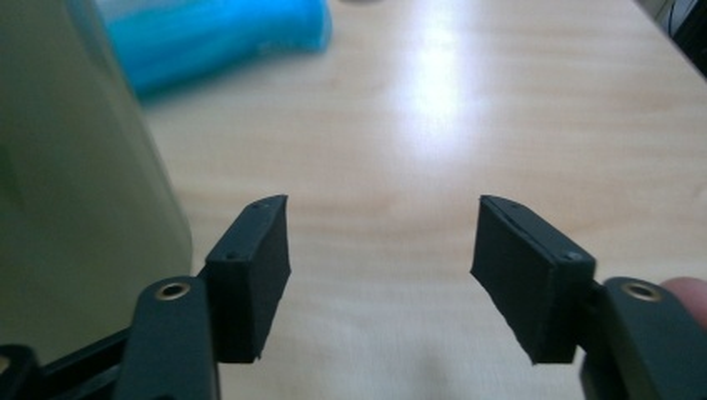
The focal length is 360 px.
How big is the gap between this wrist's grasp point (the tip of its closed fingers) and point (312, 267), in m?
0.058

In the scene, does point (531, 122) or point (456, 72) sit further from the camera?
point (456, 72)

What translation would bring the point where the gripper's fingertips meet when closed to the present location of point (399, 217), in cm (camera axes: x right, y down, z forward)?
(1.4, 0.0, 6.3)

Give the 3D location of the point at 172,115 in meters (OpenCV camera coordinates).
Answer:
(-0.116, -0.055, 0.233)

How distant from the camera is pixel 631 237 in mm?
166

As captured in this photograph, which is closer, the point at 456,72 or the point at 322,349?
the point at 322,349

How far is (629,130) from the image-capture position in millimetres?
214

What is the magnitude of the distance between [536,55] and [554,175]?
13.0 centimetres

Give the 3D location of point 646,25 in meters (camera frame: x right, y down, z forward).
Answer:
(0.247, -0.147, 0.302)

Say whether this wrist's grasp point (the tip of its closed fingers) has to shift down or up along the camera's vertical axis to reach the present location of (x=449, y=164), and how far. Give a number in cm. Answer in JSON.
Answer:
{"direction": "up", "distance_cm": 2.8}

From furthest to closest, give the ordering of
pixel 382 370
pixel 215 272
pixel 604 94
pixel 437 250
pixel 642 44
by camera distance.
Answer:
pixel 642 44, pixel 604 94, pixel 437 250, pixel 382 370, pixel 215 272

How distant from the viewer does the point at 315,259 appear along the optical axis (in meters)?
0.162

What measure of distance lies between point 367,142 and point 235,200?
0.081m

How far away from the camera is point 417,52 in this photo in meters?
0.280

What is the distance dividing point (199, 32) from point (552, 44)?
266 millimetres

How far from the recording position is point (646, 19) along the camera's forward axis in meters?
0.309

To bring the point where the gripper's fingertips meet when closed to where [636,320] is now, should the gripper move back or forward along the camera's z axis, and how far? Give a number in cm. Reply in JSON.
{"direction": "back", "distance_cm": 5.4}

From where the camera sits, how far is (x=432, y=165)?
0.198m

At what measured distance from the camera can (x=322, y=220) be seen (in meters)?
0.176

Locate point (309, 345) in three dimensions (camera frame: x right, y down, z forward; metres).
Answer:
(-0.016, 0.055, 0.137)

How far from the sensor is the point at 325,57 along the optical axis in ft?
0.909

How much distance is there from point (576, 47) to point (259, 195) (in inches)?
10.58

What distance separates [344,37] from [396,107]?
10.4 centimetres

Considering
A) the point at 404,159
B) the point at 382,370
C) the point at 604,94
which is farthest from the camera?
the point at 604,94

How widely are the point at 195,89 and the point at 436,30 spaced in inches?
7.79

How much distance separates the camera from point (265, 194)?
0.187 m

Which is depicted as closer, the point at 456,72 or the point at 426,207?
the point at 426,207
